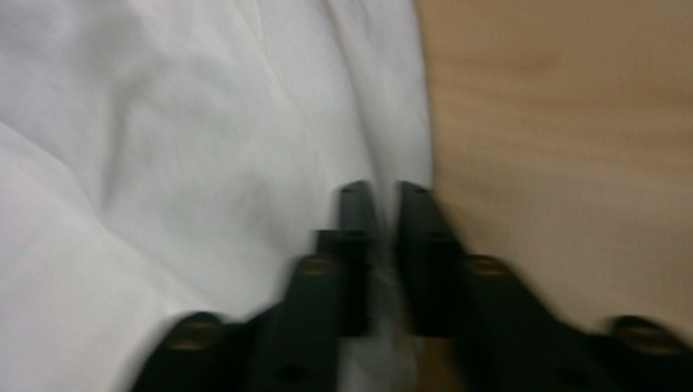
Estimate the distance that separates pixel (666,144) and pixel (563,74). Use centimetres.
4.3 centimeters
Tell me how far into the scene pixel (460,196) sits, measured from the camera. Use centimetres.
13.3 centimeters
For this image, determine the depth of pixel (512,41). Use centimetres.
15.0 centimeters
